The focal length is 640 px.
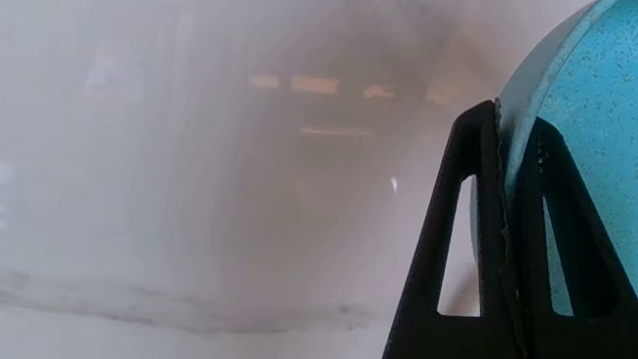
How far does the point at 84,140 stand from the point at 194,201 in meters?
0.08

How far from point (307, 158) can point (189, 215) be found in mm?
87

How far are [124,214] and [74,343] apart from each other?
0.10 meters

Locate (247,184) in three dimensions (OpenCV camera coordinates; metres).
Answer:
(-0.046, 0.003, 0.453)

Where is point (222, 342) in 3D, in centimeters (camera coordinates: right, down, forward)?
(-6.6, 11.8, 48.5)

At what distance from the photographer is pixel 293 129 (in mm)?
448

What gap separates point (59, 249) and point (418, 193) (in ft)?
0.80

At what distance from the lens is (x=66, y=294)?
44.9 cm

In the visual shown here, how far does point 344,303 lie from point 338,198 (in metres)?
0.09

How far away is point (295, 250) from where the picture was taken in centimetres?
47.6

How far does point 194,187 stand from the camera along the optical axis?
0.45 m

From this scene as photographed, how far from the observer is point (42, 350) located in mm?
457

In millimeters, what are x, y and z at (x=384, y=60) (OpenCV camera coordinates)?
(47, -82, 436)

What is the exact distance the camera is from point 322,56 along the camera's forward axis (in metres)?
0.43

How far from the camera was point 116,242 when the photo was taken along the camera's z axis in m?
0.45

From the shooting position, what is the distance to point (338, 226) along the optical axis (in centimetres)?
47.9

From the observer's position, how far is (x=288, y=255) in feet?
1.56

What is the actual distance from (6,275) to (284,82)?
20.9cm
